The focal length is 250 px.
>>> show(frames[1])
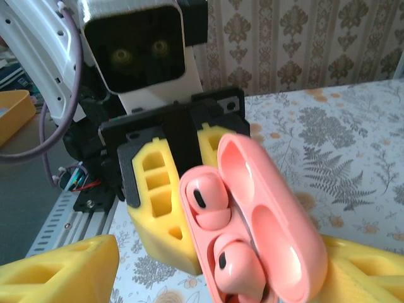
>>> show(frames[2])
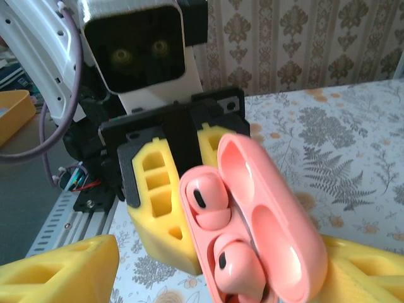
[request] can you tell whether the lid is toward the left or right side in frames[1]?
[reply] Right.
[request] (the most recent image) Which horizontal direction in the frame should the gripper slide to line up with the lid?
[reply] Right.
